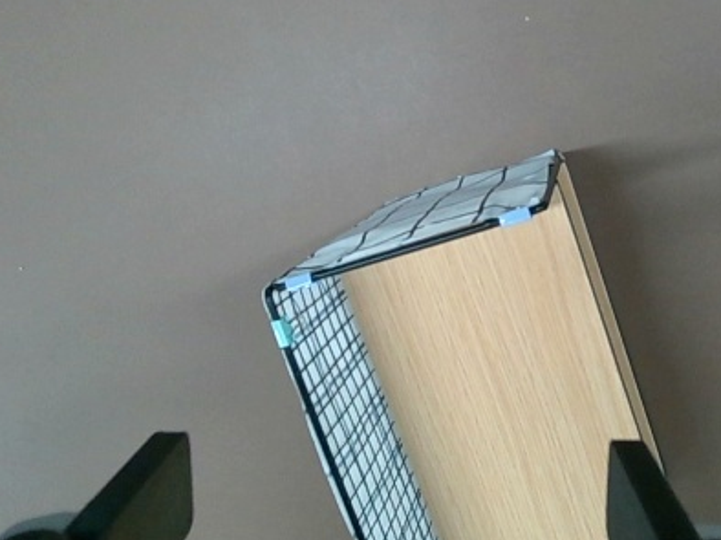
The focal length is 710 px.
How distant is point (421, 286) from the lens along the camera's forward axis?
0.481m

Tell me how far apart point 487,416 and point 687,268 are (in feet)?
0.670

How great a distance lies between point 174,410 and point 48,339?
0.464 feet

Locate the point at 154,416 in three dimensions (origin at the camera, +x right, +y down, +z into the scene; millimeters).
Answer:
(-193, 137, 714)

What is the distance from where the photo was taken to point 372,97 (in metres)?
0.583

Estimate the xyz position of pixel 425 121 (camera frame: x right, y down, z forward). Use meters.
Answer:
(0.054, -0.122, 0.577)

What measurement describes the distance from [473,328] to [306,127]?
0.239m

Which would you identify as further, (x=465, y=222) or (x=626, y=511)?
(x=465, y=222)

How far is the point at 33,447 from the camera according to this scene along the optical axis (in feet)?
2.496

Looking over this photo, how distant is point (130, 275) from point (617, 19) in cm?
48.4

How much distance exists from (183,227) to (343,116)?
0.182 meters

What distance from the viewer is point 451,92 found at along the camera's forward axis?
0.564 metres

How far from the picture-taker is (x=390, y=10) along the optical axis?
562 millimetres

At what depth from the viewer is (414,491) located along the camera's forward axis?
0.527 m

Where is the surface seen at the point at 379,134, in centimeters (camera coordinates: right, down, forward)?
(1.7, -11.3, 59.0)

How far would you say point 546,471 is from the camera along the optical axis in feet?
1.605

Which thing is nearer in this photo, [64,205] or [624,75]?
[624,75]

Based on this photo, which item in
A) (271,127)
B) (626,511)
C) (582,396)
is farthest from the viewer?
(271,127)

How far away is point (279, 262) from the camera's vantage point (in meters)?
0.644

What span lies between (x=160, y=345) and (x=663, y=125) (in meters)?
0.488

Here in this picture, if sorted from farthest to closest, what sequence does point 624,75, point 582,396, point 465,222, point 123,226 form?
point 123,226, point 624,75, point 582,396, point 465,222

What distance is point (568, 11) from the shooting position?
20.60 inches

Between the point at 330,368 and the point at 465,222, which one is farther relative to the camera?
the point at 330,368
